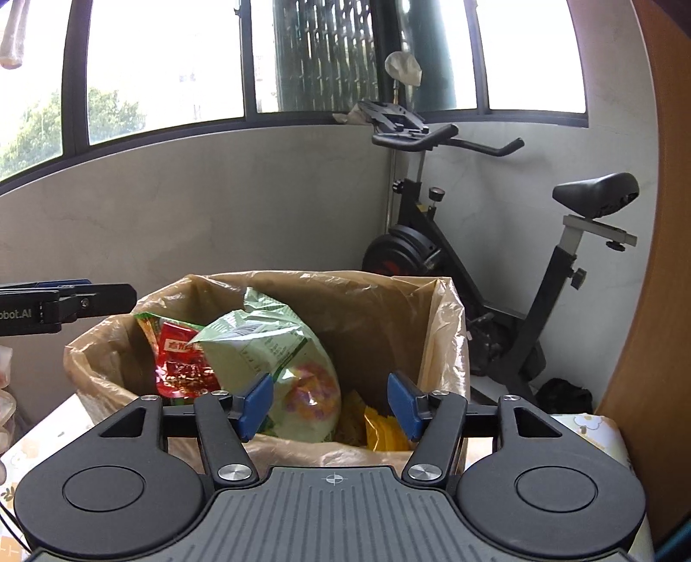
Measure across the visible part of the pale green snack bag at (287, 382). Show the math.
Physical size: about 13.5 cm
Edges: (226, 313), (332, 433)
Apparent size = sqrt((332 - 226)^2 + (433 - 313)^2) = 160 px
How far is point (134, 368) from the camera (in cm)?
27.7
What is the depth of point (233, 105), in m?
1.18
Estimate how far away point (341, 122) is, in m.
1.36
